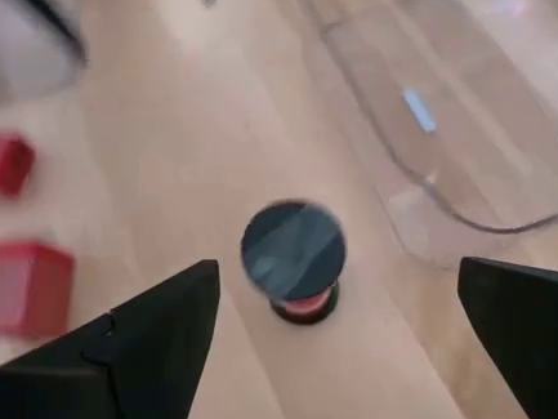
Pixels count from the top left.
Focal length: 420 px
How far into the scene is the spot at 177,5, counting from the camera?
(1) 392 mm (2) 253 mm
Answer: 1
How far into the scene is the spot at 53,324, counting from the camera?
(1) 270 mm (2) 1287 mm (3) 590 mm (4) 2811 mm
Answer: 1
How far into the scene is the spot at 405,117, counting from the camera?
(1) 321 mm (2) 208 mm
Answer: 1
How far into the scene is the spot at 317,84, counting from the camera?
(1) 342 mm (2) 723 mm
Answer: 1
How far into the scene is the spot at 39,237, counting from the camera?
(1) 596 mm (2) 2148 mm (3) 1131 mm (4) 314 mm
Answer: 4
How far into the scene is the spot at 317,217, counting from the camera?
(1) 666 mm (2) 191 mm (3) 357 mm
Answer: 2
